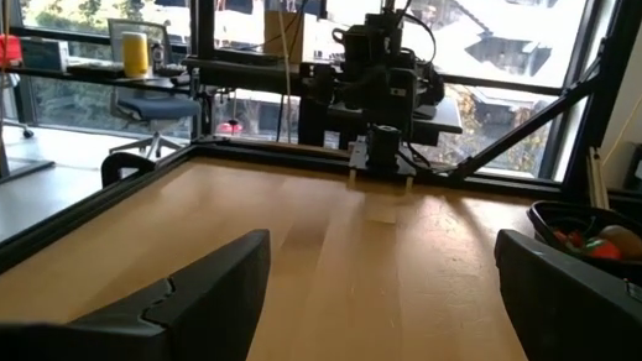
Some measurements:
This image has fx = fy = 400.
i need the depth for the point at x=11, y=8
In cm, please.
318cm.
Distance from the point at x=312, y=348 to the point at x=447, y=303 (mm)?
151mm.
